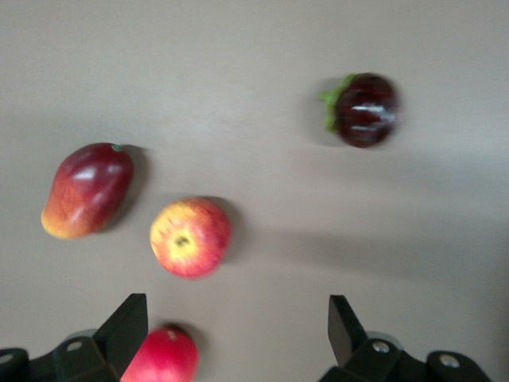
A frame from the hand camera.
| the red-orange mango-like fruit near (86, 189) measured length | 0.10 meters |
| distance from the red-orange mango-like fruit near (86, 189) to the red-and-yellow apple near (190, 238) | 0.11 meters |
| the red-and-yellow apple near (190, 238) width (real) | 0.07 meters |
